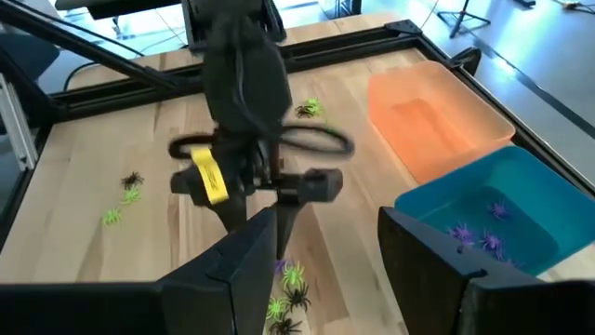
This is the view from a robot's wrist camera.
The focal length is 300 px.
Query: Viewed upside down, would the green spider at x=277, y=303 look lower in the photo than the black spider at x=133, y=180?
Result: no
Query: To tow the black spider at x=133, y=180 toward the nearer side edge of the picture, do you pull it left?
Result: yes
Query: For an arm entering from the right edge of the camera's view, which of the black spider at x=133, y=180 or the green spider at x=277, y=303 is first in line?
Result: the green spider
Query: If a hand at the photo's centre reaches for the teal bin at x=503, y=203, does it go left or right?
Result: right
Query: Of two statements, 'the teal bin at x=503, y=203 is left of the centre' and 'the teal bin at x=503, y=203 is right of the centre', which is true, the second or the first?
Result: the second
